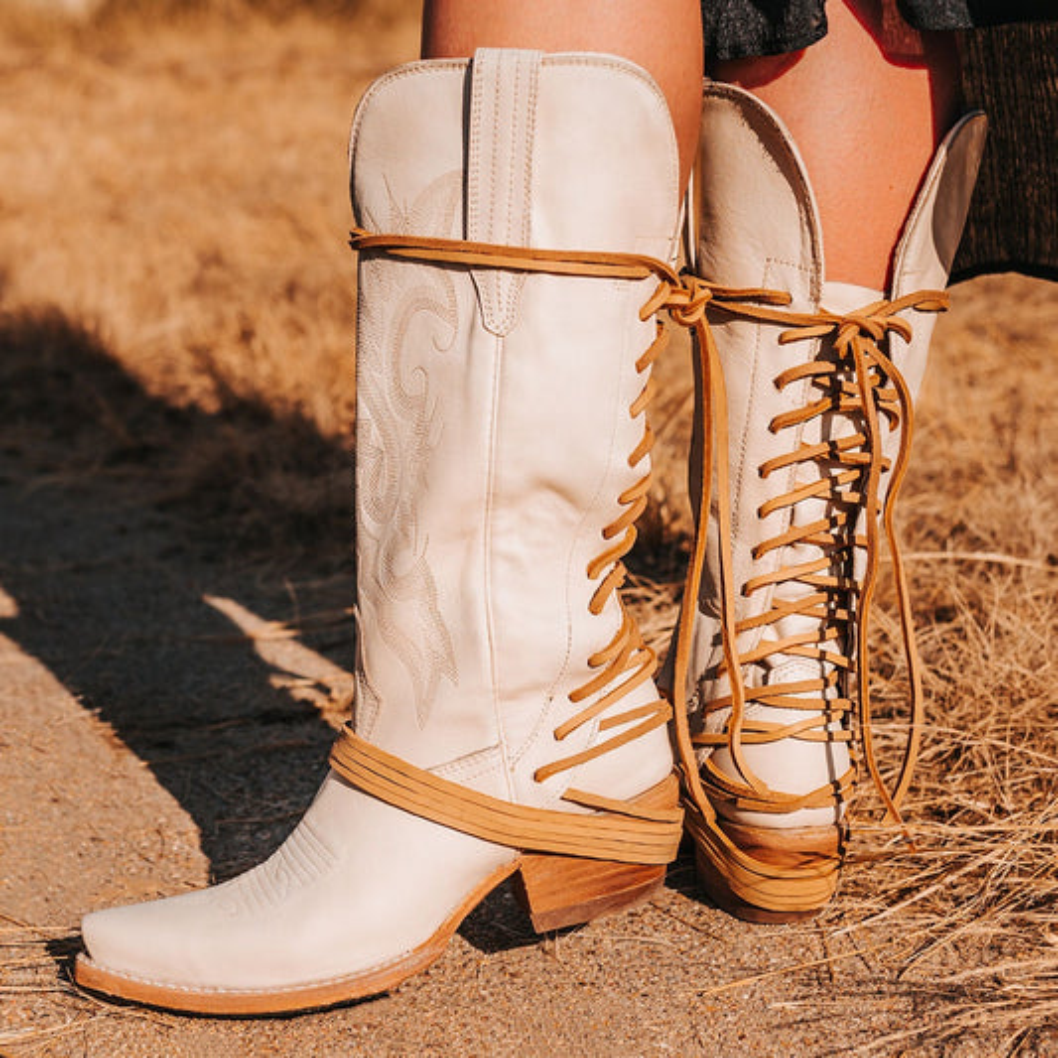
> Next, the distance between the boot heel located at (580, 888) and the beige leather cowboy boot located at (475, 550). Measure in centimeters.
About 17.4 cm.
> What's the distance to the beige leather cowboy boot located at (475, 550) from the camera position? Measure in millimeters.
About 963 mm.
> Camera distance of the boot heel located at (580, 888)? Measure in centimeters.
About 99.6 cm.
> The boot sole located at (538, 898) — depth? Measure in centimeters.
About 98.6 cm.
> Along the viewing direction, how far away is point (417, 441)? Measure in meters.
About 0.962 m.
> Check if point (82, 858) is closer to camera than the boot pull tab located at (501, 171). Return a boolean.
False
